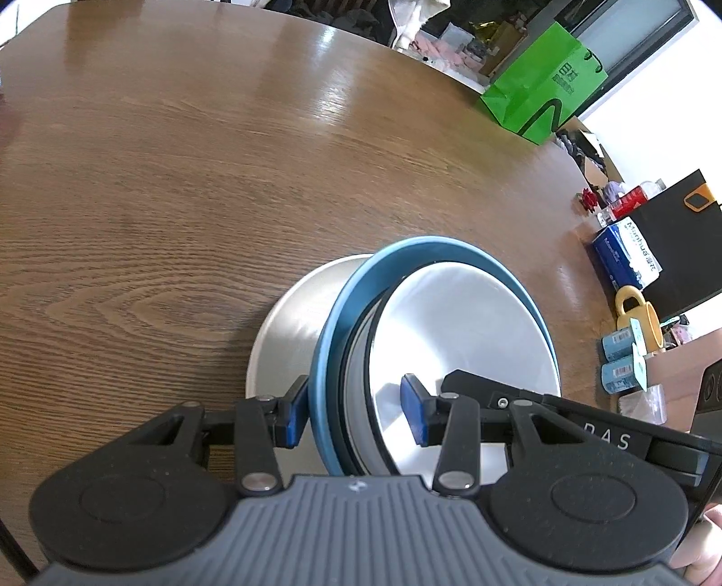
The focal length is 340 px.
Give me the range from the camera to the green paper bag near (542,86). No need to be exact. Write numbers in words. Fifty-one centimetres
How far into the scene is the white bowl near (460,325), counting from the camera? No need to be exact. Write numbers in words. Seventeen centimetres
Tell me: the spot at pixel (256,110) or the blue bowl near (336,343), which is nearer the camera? The blue bowl near (336,343)
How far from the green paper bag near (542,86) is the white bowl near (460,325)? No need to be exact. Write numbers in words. Sixty-four centimetres
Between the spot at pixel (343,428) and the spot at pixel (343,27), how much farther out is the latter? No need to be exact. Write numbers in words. Eighty-two centimetres
